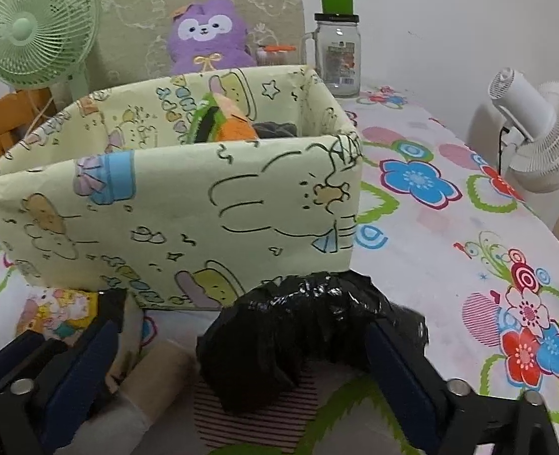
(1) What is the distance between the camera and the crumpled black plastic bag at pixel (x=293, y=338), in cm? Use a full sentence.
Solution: The distance from the camera to the crumpled black plastic bag at pixel (x=293, y=338) comes out to 11.3 centimeters.
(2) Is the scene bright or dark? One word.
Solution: Bright
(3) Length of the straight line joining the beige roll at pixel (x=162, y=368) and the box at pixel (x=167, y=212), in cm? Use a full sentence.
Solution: Measured in 3D, the distance from the beige roll at pixel (x=162, y=368) to the box at pixel (x=167, y=212) is 7.0 centimeters.
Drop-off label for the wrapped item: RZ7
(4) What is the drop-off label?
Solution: The drop-off label is RZ7.
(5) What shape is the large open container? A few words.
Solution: Rectangular, with an open top
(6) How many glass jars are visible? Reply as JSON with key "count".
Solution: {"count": 1}
